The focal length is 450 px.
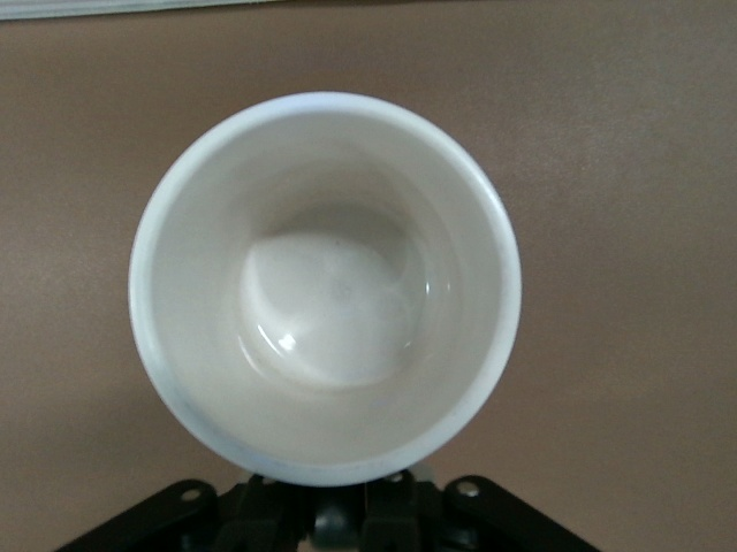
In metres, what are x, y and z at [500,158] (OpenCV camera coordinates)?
(0.056, -0.052, 0.193)

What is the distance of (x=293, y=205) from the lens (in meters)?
0.165

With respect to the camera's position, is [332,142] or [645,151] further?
[645,151]

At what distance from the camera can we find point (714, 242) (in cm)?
18.9

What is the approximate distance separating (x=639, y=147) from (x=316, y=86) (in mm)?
142

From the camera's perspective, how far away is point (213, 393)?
0.119 meters

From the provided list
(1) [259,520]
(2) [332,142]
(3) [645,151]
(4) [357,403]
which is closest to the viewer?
(1) [259,520]

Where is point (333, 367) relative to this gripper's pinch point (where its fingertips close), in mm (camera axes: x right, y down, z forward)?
(-4, -25, 11)

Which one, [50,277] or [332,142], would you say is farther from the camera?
[50,277]

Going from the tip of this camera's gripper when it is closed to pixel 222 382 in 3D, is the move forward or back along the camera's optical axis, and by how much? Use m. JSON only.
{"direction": "back", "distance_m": 0.033}

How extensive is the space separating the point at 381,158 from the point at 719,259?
0.158 metres

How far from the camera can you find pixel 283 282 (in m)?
0.174

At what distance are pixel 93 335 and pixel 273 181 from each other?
0.124m

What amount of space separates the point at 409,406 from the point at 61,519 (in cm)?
18.0

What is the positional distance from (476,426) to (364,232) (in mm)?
97

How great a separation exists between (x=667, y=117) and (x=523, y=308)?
10.3cm

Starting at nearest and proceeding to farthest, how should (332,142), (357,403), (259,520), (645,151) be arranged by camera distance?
(259,520)
(332,142)
(357,403)
(645,151)

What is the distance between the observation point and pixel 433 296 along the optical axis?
172mm

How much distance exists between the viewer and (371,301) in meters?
0.175

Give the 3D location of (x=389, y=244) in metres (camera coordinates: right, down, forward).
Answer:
(0.007, -0.013, 0.175)

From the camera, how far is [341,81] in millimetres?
193

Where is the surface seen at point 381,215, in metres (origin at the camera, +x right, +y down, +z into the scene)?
(0.004, -0.024, 0.173)

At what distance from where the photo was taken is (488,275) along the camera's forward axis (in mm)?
126

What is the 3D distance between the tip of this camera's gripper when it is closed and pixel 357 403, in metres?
0.014

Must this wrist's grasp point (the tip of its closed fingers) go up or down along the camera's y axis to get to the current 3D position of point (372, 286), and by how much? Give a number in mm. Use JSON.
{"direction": "up", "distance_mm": 56}

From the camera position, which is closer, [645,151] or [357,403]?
[357,403]

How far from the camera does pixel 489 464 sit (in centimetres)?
19.4
